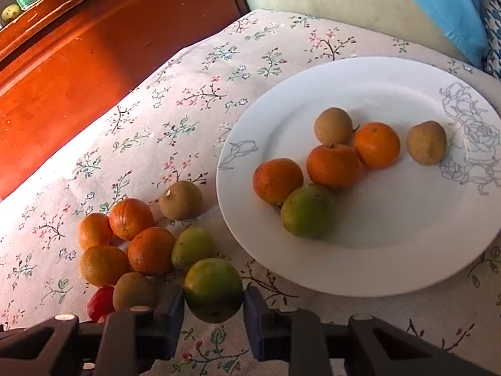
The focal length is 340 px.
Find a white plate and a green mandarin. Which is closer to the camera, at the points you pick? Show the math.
White plate: at (402, 235), depth ≈ 16.7 cm
Green mandarin: at (213, 289), depth ≈ 13.7 cm
Depths: 13.7 < 16.7
Answer: green mandarin
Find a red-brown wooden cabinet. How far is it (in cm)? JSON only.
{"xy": [69, 74], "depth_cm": 37.1}
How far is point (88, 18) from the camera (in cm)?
34.2
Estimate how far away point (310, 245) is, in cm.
18.5
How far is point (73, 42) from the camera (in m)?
0.350
